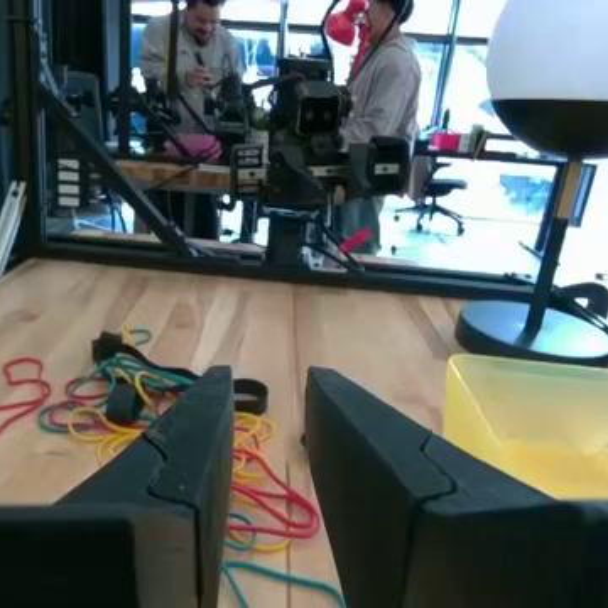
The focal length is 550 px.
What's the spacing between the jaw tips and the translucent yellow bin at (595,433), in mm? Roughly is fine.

429 mm.

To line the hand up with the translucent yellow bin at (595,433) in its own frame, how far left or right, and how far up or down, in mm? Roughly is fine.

Right by 276 mm, down by 190 mm.

